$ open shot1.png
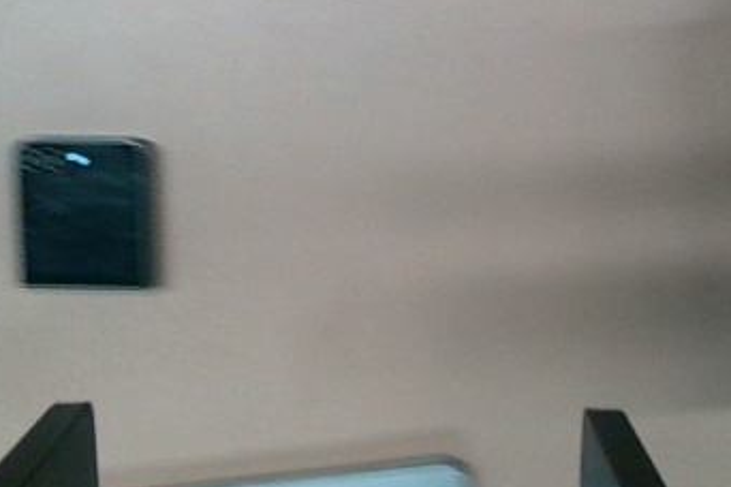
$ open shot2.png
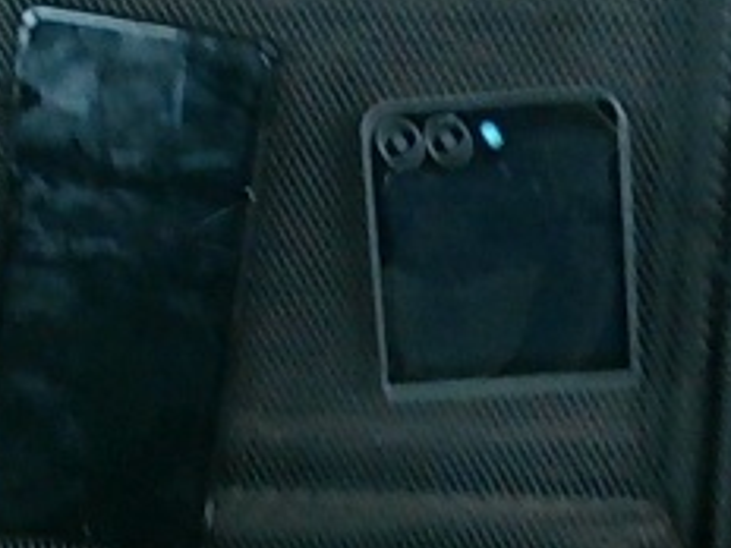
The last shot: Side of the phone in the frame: left.
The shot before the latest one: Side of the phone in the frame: left.
